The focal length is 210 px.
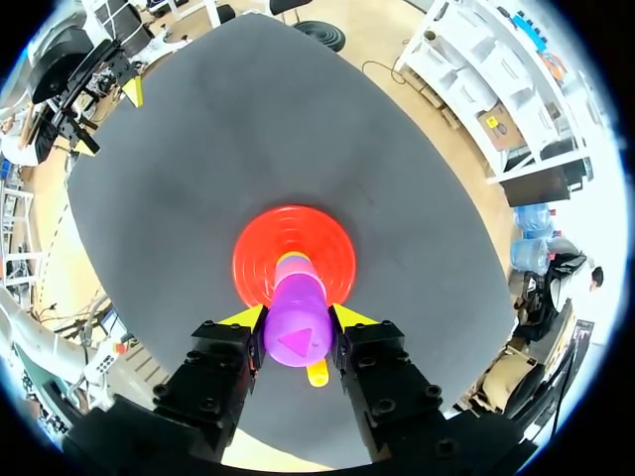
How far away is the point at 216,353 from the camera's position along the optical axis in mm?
67

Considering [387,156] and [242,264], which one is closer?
[242,264]

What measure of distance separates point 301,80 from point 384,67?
1343 millimetres

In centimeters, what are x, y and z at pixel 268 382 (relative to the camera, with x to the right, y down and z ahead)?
(-6.3, 25.7, 28.6)

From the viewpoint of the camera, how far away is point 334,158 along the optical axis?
0.993ft

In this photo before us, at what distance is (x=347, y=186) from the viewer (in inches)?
11.91

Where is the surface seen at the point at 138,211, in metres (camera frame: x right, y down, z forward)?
(-0.292, -0.035, 0.280)

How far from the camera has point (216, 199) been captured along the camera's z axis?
29.1cm

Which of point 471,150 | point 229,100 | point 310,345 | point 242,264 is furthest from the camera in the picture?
point 471,150

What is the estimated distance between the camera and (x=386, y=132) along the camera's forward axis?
12.17 inches

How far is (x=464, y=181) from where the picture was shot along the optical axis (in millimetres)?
1103

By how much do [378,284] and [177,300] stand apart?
32.2cm

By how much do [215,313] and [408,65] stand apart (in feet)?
5.878

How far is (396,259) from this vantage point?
304 mm

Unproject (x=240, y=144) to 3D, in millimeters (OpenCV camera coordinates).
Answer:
(-100, -135, 295)

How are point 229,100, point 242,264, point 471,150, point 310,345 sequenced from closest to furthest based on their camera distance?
point 310,345
point 242,264
point 229,100
point 471,150

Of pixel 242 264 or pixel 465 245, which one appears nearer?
pixel 242 264

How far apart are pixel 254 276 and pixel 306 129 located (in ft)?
0.760

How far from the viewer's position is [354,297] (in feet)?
0.979

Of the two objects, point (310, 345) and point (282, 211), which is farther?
point (282, 211)

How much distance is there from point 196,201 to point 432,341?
47.8 centimetres

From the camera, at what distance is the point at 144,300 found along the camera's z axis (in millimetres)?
276

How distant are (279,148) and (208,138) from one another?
121mm
